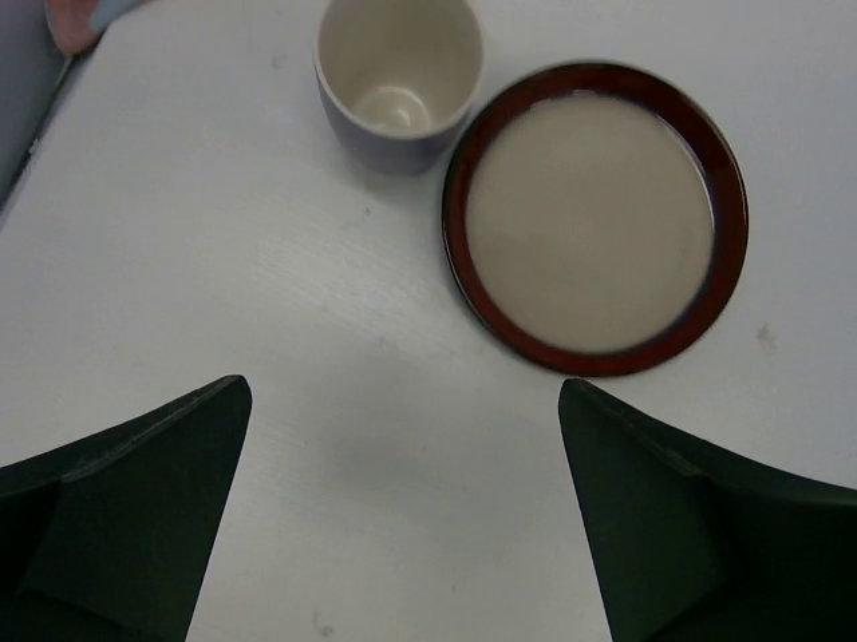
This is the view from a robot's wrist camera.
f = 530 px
To centre the plate near (596, 197) in the shot, which way should the camera pan, left or right?
Right
Pushing the plate near (596, 197) rightward: does that bring it nearer the image centre?
No
